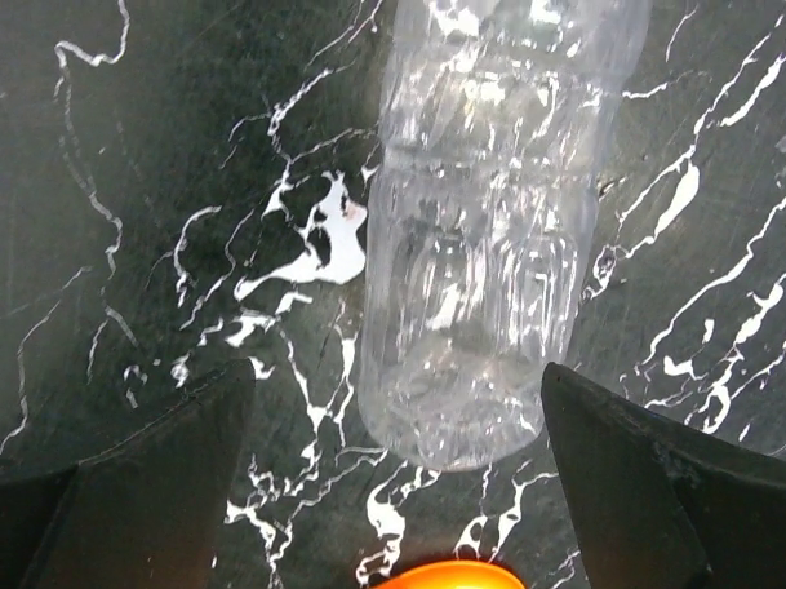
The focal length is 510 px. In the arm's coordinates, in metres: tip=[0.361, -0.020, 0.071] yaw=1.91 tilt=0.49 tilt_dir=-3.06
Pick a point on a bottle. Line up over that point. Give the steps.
Bottle: pixel (500, 96)
Where the gripper would land: (381, 314)
Error right in the image ≈ 0.040 m
Error up in the image ≈ 0.076 m
Image right, in the arm's axes = (cos(yaw), sin(yaw)) = (cos(1.91), sin(1.91)) = (-0.333, 0.943)
Image up, in the arm's axes = (-sin(yaw), cos(yaw)) = (-0.943, -0.333)
Move = error right * image right + error up * image up = 0.040 * (-0.333, 0.943) + 0.076 * (-0.943, -0.333) = (-0.085, 0.012) m
Goal = tip + move = (0.361, -0.020) + (-0.085, 0.012) = (0.276, -0.008) m
Distance to move = sqrt((-0.085)^2 + 0.012^2) = 0.086 m
Lined up already (within 0.02 m)? 0.086 >= 0.02, so no
